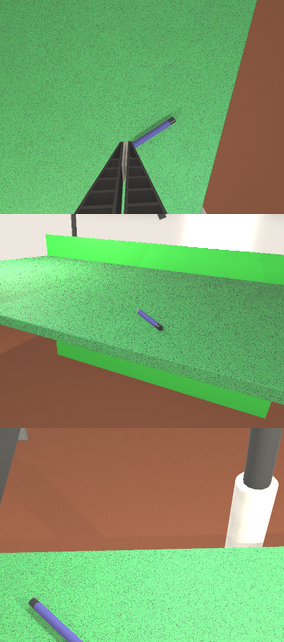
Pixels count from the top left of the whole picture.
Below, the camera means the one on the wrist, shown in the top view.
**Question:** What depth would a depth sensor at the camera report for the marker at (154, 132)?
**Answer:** about 1.4 ft

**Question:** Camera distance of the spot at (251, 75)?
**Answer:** about 4.3 ft

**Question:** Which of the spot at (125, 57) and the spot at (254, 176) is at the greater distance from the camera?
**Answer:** the spot at (254, 176)

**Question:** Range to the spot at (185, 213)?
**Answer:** about 1.4 ft

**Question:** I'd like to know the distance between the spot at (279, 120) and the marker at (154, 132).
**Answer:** about 4.3 ft

